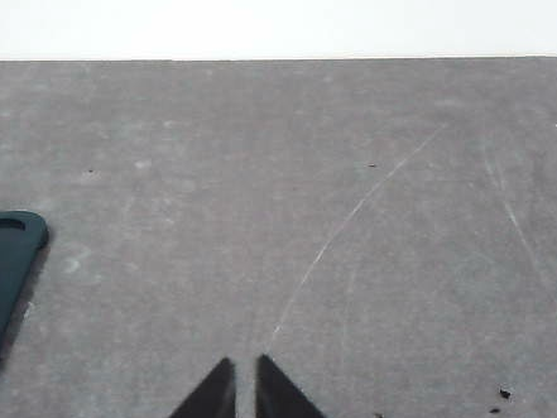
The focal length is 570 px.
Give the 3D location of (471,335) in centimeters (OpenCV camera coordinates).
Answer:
(10.2, 6.7, 30.5)

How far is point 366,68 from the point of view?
2.243 ft

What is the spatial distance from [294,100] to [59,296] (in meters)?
0.350

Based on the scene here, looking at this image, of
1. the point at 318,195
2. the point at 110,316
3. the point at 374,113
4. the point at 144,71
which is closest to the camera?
the point at 110,316

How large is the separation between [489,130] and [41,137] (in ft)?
1.317

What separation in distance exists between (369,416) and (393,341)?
0.170ft

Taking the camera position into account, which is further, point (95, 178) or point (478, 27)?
point (478, 27)

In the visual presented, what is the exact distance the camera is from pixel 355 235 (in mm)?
380

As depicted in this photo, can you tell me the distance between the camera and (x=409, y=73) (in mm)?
675

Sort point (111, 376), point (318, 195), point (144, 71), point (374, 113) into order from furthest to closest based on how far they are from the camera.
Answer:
point (144, 71) > point (374, 113) > point (318, 195) > point (111, 376)

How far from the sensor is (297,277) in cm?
33.9

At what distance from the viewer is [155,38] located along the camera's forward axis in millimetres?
667

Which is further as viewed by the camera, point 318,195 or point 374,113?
point 374,113

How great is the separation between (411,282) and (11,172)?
307 mm

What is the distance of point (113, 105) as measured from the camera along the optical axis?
0.560 m

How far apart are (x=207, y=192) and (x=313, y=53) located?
33.5cm

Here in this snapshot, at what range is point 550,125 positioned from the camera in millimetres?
558

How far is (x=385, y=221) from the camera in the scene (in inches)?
15.68

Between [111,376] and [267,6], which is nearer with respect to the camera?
[111,376]

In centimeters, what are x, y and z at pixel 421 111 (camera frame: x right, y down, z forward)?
(13.9, -9.5, 57.5)

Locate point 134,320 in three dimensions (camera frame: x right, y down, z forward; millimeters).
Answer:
(-77, 60, 299)

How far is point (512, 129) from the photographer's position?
0.545 metres
